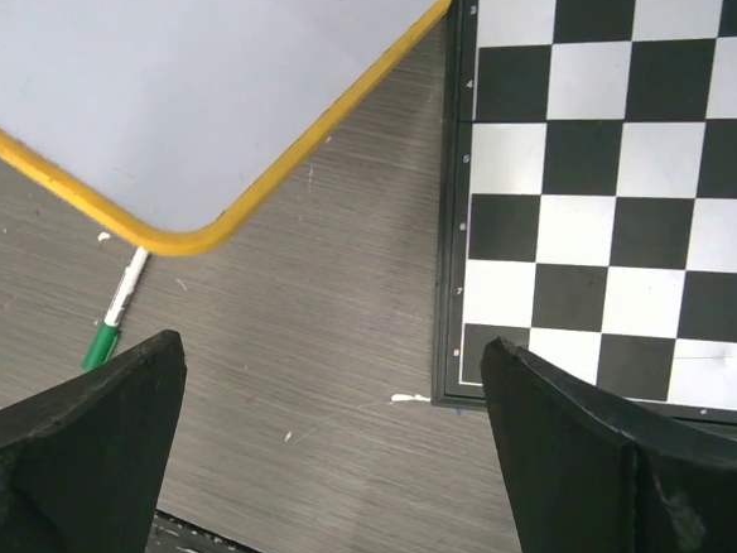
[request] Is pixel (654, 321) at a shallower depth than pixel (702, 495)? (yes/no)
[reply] No.
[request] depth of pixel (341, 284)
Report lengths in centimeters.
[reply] About 33.6 cm.
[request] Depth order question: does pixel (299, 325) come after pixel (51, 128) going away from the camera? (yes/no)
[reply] Yes.
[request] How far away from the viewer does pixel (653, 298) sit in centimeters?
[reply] About 28.3 cm.
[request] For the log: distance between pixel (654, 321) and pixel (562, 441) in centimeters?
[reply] About 21.7 cm.
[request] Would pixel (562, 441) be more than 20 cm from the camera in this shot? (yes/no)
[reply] No.
